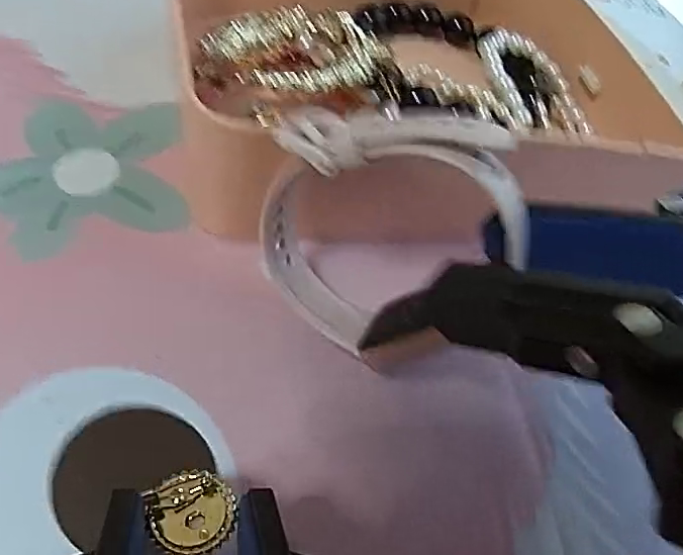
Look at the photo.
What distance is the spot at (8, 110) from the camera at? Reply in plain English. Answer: I'd say 19.8 centimetres.
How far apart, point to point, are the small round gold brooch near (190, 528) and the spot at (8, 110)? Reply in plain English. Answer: It comes to 16.6 centimetres.
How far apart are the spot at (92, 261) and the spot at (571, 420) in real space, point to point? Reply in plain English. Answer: Estimated: 15.0 centimetres.
